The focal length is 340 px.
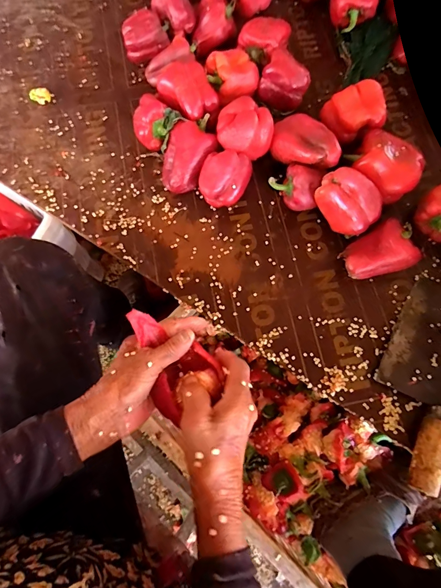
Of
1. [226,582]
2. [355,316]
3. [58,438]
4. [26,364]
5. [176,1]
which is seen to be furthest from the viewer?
[176,1]

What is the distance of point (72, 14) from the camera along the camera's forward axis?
0.607 meters

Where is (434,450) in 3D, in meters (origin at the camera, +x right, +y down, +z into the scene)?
(0.227, 0.166, 0.364)

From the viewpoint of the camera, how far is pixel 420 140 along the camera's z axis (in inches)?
20.72

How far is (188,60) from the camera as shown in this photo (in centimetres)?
50.9

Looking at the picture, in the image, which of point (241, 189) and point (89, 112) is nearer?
point (241, 189)

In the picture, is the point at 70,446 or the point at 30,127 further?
the point at 30,127

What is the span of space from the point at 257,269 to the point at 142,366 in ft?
0.766

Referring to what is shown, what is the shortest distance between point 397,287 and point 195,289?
0.270 metres

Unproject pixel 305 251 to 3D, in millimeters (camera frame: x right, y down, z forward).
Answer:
(118, -60, 479)

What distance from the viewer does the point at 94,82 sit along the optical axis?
0.562 meters

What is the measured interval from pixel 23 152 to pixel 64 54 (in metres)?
0.199

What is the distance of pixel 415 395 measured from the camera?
401 mm

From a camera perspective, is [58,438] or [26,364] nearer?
[58,438]

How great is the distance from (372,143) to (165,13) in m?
0.386

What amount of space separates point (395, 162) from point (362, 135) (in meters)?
0.073

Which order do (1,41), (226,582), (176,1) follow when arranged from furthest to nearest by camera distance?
(1,41) > (176,1) > (226,582)

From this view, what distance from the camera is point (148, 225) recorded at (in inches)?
19.44

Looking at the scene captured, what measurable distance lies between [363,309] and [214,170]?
0.874 feet

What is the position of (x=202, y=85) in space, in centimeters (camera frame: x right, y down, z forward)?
(-2.6, -29.6, 48.9)

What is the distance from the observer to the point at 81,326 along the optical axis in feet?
1.330

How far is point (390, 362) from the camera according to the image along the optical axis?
41.8 centimetres

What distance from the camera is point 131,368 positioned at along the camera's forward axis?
0.293 m
